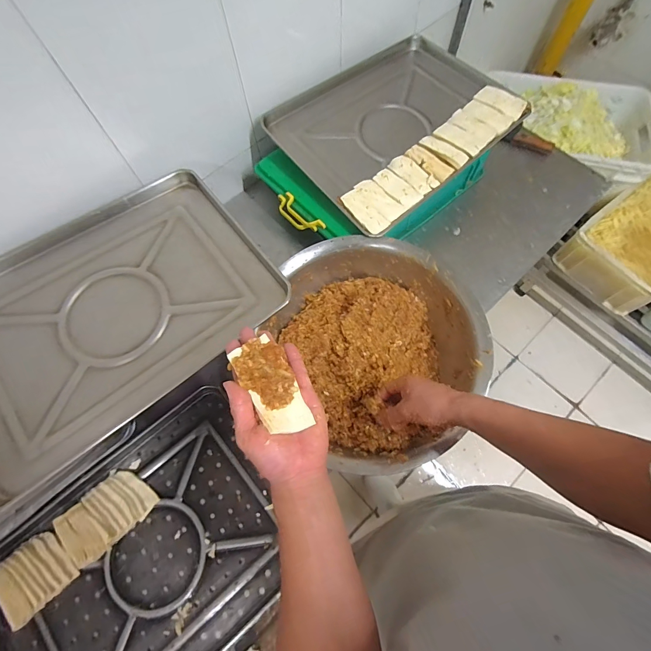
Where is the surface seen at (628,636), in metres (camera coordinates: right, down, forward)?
(0.183, 0.188, 0.212)

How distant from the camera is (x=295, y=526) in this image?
14.88 inches

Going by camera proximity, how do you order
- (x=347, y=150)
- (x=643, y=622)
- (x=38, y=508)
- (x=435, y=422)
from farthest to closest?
1. (x=347, y=150)
2. (x=38, y=508)
3. (x=435, y=422)
4. (x=643, y=622)

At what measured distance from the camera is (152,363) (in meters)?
0.618

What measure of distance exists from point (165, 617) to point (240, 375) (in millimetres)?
564

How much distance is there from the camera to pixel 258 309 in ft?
2.098

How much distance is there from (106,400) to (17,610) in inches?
16.84

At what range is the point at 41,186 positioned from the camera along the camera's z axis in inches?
26.27

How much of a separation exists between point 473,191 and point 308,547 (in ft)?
3.158

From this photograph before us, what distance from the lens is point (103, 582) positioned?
26.51 inches

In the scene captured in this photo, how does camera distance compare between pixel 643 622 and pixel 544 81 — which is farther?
pixel 544 81

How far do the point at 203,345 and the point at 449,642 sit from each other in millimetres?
517

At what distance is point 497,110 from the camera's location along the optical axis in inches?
34.32

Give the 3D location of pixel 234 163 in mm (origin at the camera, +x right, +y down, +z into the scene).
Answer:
(-245, -434, 937)

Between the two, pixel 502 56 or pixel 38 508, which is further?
pixel 502 56

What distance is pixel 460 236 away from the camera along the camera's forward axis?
3.046ft

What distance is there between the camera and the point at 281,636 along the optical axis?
0.345 meters

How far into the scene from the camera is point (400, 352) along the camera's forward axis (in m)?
0.774

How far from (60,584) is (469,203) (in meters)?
1.257

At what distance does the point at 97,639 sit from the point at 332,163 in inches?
42.15

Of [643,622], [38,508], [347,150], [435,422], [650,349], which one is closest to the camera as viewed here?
[643,622]

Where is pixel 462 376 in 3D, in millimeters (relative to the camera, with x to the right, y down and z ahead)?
(275, 103, 702)

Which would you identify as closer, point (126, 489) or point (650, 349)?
point (126, 489)
